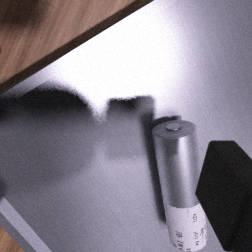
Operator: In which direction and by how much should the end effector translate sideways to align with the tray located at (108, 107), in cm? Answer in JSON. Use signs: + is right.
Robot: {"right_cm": 1.1}
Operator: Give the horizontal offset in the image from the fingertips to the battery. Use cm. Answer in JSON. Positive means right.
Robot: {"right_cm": 4.5}
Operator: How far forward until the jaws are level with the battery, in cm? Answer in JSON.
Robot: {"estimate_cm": 2.5}
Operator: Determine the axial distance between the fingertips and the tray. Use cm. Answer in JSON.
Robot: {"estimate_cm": 4.7}
